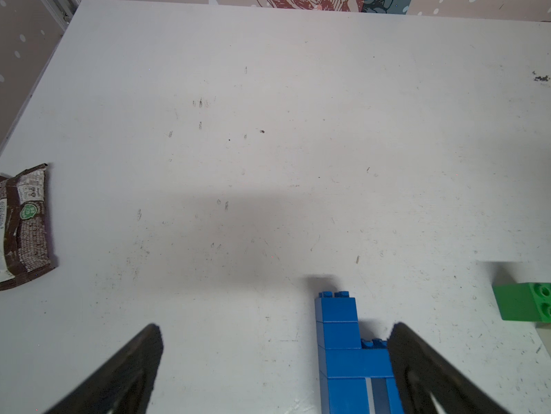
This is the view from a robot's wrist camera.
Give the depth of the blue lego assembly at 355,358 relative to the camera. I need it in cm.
Roughly 19 centimeters.
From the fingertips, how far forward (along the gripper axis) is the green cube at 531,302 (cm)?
Roughly 9 centimeters.
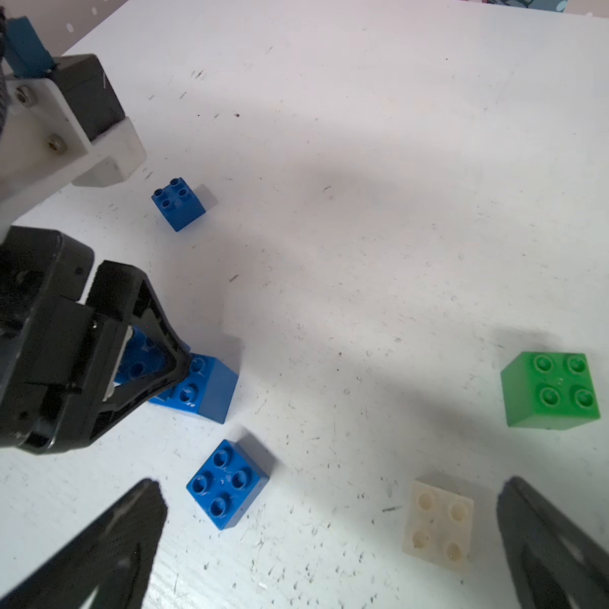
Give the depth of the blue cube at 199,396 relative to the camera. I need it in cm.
Roughly 20 centimeters.
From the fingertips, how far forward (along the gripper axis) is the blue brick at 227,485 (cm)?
Roughly 7 centimeters.
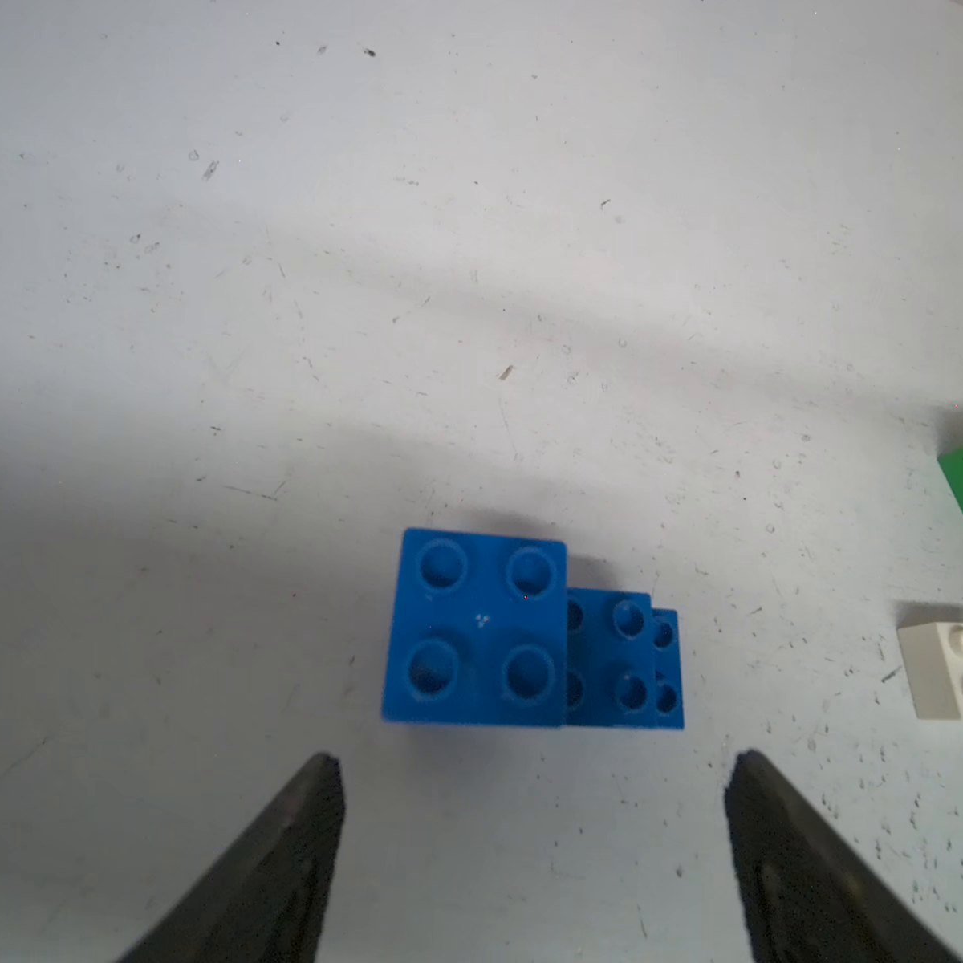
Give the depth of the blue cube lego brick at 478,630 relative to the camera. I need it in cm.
Roughly 9 centimeters.
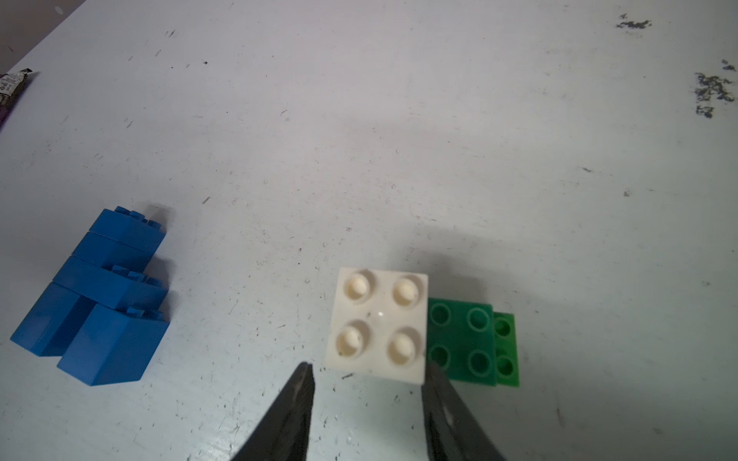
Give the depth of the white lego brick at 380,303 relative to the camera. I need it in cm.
Roughly 9 centimeters.
